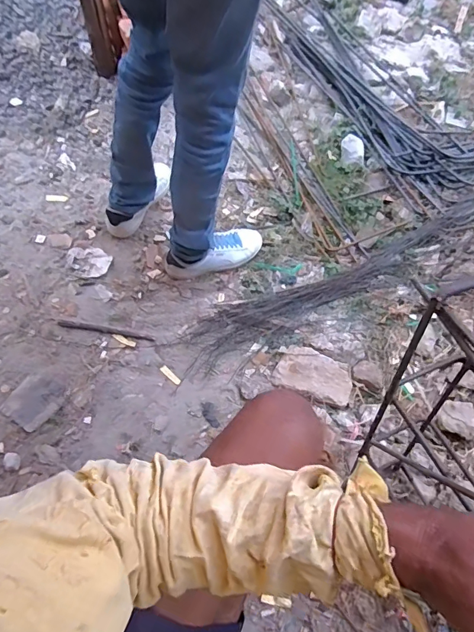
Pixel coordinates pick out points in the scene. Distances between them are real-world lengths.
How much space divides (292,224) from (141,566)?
1026mm

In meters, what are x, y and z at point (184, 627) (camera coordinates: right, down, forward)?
(-0.048, 0.292, 0.393)

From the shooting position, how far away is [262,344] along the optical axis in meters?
1.027

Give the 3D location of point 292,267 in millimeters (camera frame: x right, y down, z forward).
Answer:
(152, -128, 1134)

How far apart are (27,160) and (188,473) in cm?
127.7

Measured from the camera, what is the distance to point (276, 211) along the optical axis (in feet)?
3.970

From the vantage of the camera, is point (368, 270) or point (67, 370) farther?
point (368, 270)

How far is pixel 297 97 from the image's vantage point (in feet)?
4.729

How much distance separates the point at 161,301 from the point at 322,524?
894 millimetres

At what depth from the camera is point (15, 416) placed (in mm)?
929

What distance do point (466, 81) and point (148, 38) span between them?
117.7cm

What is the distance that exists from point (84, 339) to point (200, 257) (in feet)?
1.085

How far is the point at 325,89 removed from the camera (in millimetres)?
1425

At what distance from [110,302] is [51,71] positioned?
93.0 cm

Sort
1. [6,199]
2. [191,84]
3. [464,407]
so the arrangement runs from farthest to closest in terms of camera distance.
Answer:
[6,199], [464,407], [191,84]

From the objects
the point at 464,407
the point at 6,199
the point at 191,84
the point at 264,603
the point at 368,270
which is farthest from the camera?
the point at 6,199

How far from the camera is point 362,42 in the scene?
1.563 meters

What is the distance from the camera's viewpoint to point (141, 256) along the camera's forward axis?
1.146 meters

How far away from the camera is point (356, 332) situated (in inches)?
40.67

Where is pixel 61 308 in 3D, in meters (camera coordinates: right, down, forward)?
(-0.406, -0.016, 1.054)

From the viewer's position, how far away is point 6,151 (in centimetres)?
132.0

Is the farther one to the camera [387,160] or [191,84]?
[387,160]

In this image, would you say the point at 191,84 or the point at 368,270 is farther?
the point at 368,270
